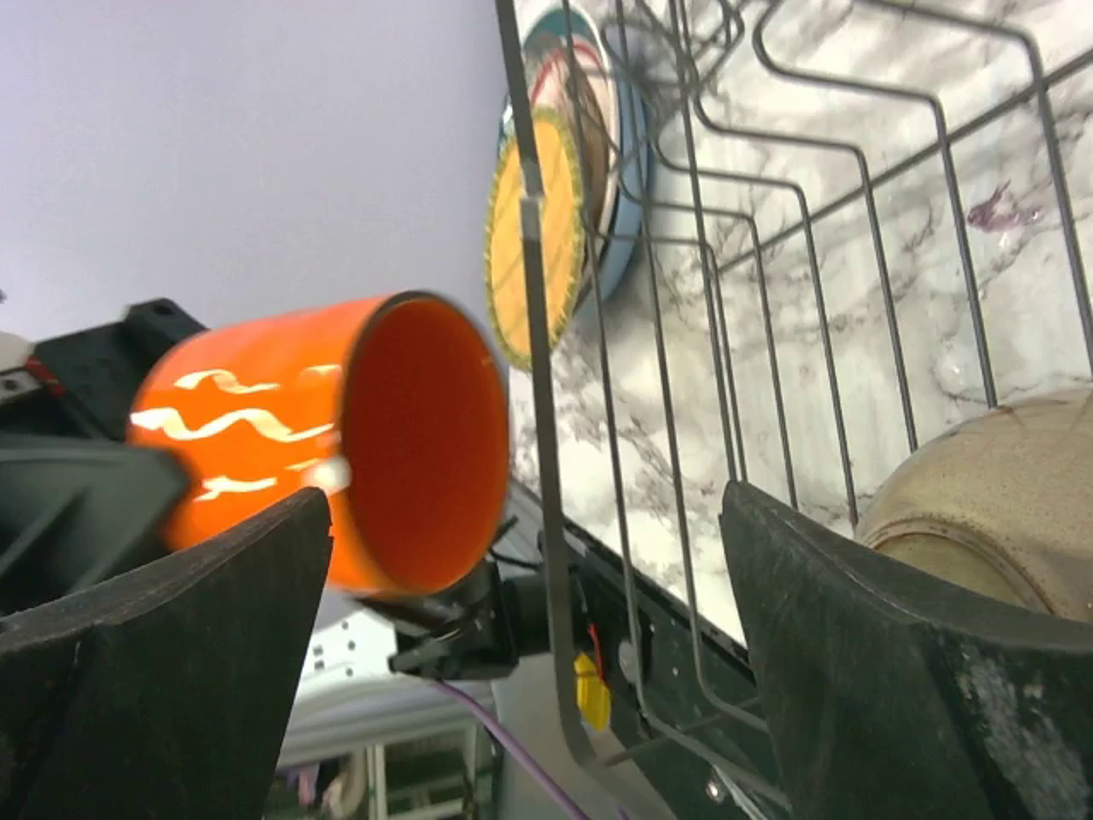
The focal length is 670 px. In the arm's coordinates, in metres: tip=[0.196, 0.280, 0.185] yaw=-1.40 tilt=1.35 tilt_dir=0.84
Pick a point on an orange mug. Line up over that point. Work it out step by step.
Orange mug: at (369, 400)
Where the gripper would land: (1046, 471)
Gap right in the image ≈ -0.060 m
Gap up in the image ≈ 0.025 m
Image right, in the arm's axes = (cos(yaw), sin(yaw)) = (cos(-1.40), sin(-1.40)) = (0.170, -0.985)
Image up, in the arm's axes = (-sin(yaw), cos(yaw)) = (0.985, 0.170)
Move = gap right × image right + gap up × image up = -0.060 × (0.170, -0.985) + 0.025 × (0.985, 0.170) = (0.014, 0.063) m
Goal = tip + move = (0.196, 0.280) + (0.014, 0.063) = (0.210, 0.343) m
Distance to move = √(0.014² + 0.063²) = 0.065 m
Lined up to begin with (within 0.02 m)? 0.065 ≥ 0.02, so no
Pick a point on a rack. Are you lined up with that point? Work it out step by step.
Rack: at (940, 195)
Where the gripper would land: (1046, 471)
Gap right in the image ≈ -0.033 m
Gap up in the image ≈ 0.096 m
Image right, in the arm's axes = (cos(yaw), sin(yaw)) = (cos(-1.40), sin(-1.40)) = (0.170, -0.985)
Image up, in the arm's axes = (-sin(yaw), cos(yaw)) = (0.985, 0.170)
Move = gap right × image right + gap up × image up = -0.033 × (0.170, -0.985) + 0.096 × (0.985, 0.170) = (0.089, 0.049) m
Goal = tip + move = (0.196, 0.280) + (0.089, 0.049) = (0.285, 0.329) m
Distance to move = √(0.089² + 0.049²) = 0.102 m
Lined up (within 0.02 m)? 0.102 ≥ 0.02, so no
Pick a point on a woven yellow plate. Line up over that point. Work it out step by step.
Woven yellow plate: at (564, 234)
Where the gripper would land: (1046, 471)
Gap right in the image ≈ -0.265 m
Gap up in the image ≈ 0.136 m
Image right, in the arm's axes = (cos(yaw), sin(yaw)) = (cos(-1.40), sin(-1.40)) = (0.170, -0.985)
Image up, in the arm's axes = (-sin(yaw), cos(yaw)) = (0.985, 0.170)
Move = gap right × image right + gap up × image up = -0.265 × (0.170, -0.985) + 0.136 × (0.985, 0.170) = (0.089, 0.284) m
Goal = tip + move = (0.196, 0.280) + (0.089, 0.284) = (0.285, 0.564) m
Distance to move = √(0.089² + 0.284²) = 0.298 m
Lined up to begin with (within 0.02 m)? 0.298 ≥ 0.02, so no
